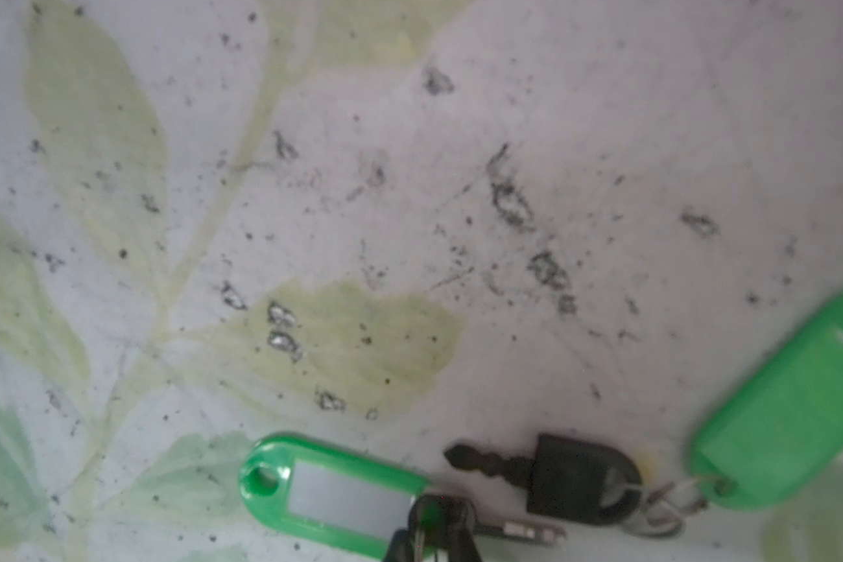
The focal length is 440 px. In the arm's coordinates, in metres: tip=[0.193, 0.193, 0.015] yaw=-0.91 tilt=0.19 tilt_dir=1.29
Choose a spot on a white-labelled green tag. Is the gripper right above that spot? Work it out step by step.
White-labelled green tag: at (338, 499)
Going straight down, the gripper lands at: (434, 535)
Gap right in the image ≈ -0.022 m
Gap up in the image ≈ 0.006 m
Image right, in the arm's axes = (cos(yaw), sin(yaw)) = (cos(-0.91), sin(-0.91)) = (0.614, -0.790)
Image up, in the arm's axes = (-sin(yaw), cos(yaw)) = (0.790, 0.614)
Move = gap right · image right + gap up · image up = -0.022 · (0.614, -0.790) + 0.006 · (0.790, 0.614) = (-0.009, 0.021) m
Goal = tip + move = (0.193, 0.193) + (-0.009, 0.021) = (0.184, 0.214) m
Length of the move = √((-0.009)² + 0.021²) = 0.023 m
Lined up (within 0.02 m)? 0.023 ≥ 0.02, so no
